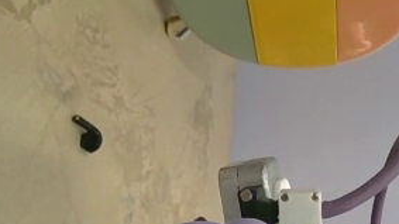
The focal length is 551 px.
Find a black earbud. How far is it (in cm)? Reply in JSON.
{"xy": [88, 131], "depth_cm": 40.5}
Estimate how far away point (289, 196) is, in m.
0.247
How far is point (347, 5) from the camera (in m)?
0.487
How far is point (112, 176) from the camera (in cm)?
46.1
